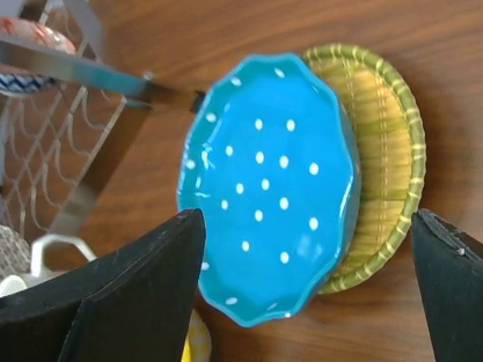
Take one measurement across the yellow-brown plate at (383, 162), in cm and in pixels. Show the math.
Actual size ~ 15.1 cm
Edges: (359, 46), (377, 271)
Size in the image = sqrt((377 - 359)**2 + (271 - 46)**2) = 226 px
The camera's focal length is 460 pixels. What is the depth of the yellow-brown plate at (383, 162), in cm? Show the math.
Depth = focal length * actual size / size in the image = 460 * 15.1 / 226 = 30.7 cm
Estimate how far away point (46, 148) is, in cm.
54.0
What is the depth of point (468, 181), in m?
0.297
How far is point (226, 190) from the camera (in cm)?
37.2
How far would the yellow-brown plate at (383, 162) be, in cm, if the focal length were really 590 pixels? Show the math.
Depth = focal length * actual size / size in the image = 590 * 15.1 / 226 = 39.4 cm
